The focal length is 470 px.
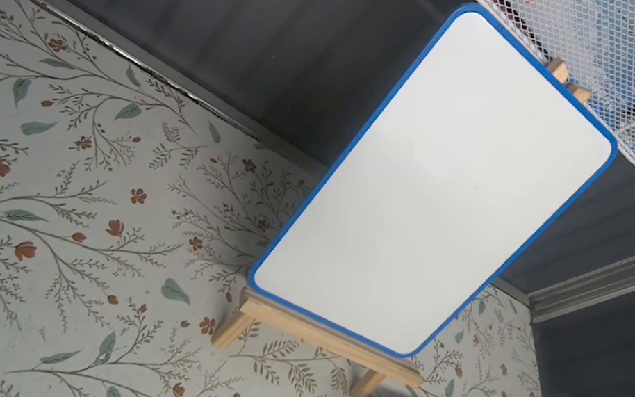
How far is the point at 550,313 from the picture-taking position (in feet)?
2.880

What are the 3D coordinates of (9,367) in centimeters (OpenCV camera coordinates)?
(-23.1, 11.7, 38.4)

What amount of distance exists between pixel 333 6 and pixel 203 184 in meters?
0.240

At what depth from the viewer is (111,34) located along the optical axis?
547 mm

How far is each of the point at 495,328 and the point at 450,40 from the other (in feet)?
1.911

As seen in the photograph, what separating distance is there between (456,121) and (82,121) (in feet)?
1.223

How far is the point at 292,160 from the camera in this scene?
2.127 feet

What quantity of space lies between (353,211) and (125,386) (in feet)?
0.782

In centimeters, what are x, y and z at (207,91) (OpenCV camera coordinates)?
(-13.9, -13.2, 60.7)

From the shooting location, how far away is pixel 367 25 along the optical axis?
0.518 metres

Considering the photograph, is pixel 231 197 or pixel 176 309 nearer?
pixel 176 309

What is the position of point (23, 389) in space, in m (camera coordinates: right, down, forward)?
(-0.220, 0.132, 0.385)

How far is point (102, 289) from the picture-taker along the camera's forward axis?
0.444 m

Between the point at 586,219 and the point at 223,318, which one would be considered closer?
the point at 223,318

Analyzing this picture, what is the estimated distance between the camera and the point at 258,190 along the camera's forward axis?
592 mm

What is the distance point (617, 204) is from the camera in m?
0.684

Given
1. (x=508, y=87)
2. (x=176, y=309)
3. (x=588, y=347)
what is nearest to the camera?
(x=508, y=87)

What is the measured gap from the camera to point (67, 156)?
0.468 meters

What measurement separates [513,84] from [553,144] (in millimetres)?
71

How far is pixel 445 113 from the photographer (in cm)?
35.9

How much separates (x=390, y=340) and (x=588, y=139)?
0.267 metres

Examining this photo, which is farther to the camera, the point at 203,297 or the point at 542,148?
the point at 203,297

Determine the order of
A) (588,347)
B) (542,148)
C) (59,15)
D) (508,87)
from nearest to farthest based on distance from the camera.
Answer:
1. (508,87)
2. (542,148)
3. (59,15)
4. (588,347)
